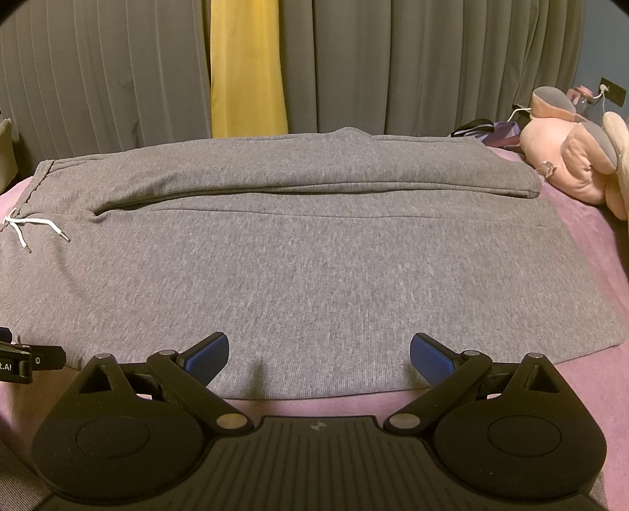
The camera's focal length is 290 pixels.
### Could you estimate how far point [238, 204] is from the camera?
326 millimeters

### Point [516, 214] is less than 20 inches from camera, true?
Yes

